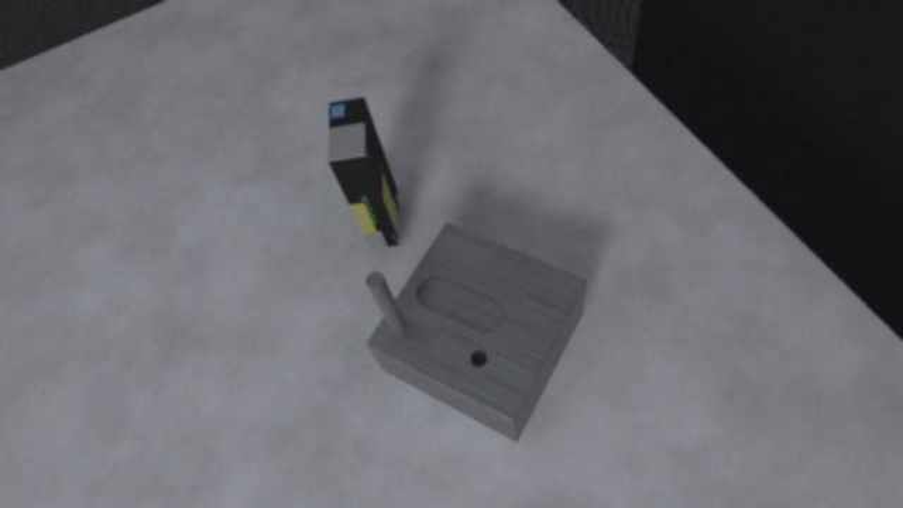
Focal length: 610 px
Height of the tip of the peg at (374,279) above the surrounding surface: 5.7 cm
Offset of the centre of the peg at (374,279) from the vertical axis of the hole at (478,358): 4.9 cm
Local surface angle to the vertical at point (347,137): 90°
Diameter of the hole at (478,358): 1.0 cm
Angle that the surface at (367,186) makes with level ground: 90°
